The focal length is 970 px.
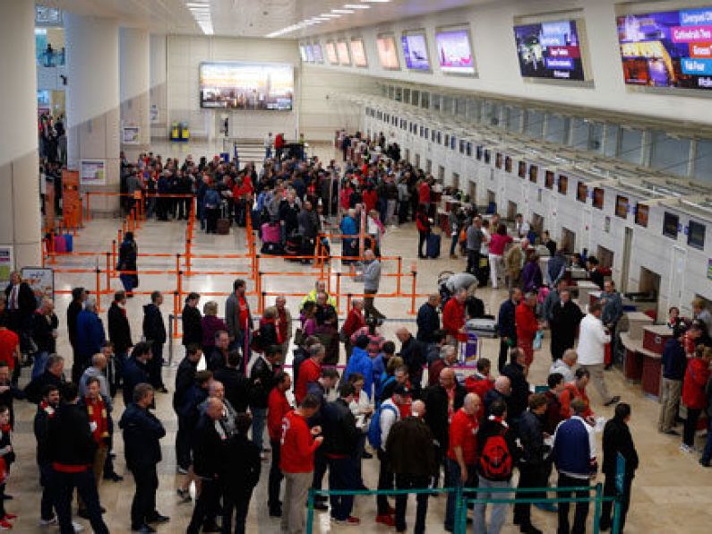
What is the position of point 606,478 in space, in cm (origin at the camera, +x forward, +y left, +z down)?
(972, -252, 212)

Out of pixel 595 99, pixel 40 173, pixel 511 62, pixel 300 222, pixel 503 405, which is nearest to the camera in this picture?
pixel 503 405

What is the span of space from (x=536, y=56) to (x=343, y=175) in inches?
761

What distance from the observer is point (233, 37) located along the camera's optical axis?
5300 centimetres

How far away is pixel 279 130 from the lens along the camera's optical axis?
54219 mm

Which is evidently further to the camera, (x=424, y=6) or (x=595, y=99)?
(x=424, y=6)

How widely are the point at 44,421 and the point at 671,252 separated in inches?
418

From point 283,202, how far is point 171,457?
12.2m

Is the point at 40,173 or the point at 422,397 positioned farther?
the point at 40,173

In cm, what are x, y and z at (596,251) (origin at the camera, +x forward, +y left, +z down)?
(1927, -478, -31)

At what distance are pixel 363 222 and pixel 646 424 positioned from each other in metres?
11.2

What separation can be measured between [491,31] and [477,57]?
123 cm

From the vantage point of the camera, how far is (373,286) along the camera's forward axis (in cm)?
1712

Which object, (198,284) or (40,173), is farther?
(40,173)

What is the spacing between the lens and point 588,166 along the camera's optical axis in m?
18.8

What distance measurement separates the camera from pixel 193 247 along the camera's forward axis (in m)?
24.1

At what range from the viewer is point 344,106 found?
54.9 meters

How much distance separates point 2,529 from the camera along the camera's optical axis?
9172 mm

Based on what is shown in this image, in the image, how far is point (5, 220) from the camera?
15.7 m

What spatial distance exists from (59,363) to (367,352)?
3437 mm

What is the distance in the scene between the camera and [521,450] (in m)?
9.30

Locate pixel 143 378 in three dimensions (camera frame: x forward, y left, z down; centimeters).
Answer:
(1051, 230, 121)

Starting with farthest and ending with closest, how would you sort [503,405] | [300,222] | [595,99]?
1. [300,222]
2. [595,99]
3. [503,405]
